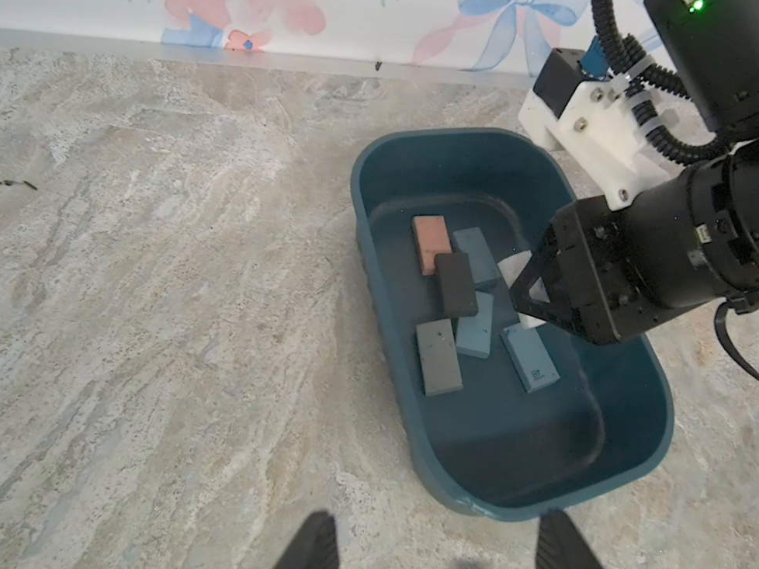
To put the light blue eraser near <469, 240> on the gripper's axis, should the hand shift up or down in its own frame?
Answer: down
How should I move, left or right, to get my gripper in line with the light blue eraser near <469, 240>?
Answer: right
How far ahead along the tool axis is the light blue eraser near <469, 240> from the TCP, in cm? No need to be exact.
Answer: 30 centimeters
